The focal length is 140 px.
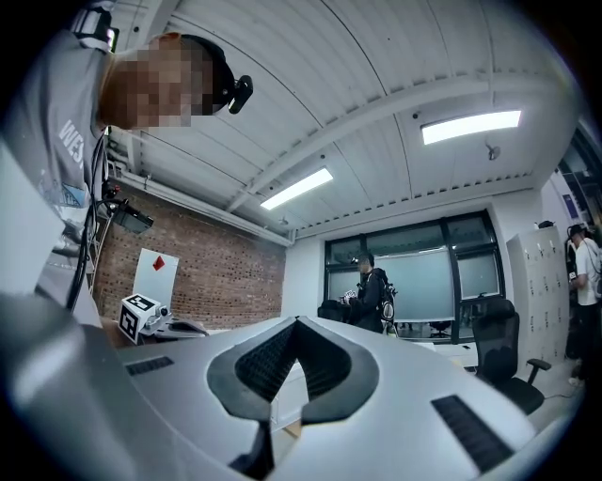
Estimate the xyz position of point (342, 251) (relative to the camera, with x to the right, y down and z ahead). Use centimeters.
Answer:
(107.1, 18.1, 341.6)

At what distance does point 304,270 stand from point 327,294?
837 mm

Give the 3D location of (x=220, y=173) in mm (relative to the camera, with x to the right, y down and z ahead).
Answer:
(-1290, -1163, 2030)

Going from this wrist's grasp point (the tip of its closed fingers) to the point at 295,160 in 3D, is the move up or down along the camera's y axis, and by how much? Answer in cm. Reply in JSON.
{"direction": "up", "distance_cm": 108.0}

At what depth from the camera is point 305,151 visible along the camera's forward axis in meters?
1.48

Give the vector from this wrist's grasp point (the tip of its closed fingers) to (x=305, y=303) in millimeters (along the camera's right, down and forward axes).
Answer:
(151, 1390, 3169)

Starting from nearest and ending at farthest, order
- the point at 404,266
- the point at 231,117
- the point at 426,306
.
the point at 231,117 → the point at 426,306 → the point at 404,266

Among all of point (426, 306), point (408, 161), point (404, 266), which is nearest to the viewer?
point (408, 161)

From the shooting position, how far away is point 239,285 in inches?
115.81

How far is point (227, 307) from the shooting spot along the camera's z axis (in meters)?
2.64

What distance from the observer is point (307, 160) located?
1778 millimetres

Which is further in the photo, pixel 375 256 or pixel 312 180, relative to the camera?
pixel 375 256

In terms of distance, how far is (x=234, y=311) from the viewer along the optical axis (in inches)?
108.10

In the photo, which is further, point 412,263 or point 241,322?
point 241,322

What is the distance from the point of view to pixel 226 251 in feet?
9.36

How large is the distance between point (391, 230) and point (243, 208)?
3.29 m

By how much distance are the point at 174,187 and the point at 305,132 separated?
2.80m

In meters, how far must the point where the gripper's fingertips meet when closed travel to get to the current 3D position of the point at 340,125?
1.66

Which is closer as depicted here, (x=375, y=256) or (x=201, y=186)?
(x=201, y=186)

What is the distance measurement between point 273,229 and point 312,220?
119.5 cm

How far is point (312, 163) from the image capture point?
183.5 centimetres

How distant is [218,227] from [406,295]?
13.093ft

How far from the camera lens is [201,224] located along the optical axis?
2.54m

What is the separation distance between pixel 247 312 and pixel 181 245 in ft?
6.53

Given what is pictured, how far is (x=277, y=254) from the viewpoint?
3902 millimetres

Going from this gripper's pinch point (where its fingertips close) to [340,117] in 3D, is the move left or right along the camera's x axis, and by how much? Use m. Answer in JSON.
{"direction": "right", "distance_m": 0.430}

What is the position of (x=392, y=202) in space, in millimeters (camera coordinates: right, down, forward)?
(1797, -801, 2403)
